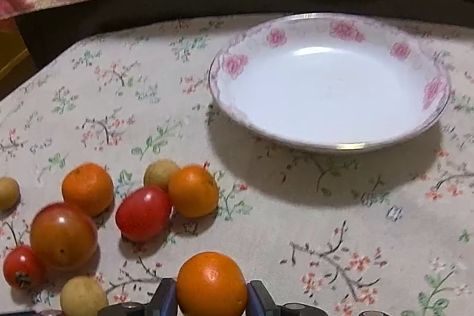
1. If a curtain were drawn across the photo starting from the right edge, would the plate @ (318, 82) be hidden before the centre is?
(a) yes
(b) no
a
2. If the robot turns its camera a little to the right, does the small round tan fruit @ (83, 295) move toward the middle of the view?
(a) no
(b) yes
a
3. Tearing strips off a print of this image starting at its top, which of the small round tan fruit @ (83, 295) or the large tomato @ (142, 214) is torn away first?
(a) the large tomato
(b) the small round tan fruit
a
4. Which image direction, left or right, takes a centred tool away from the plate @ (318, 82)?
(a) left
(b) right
a
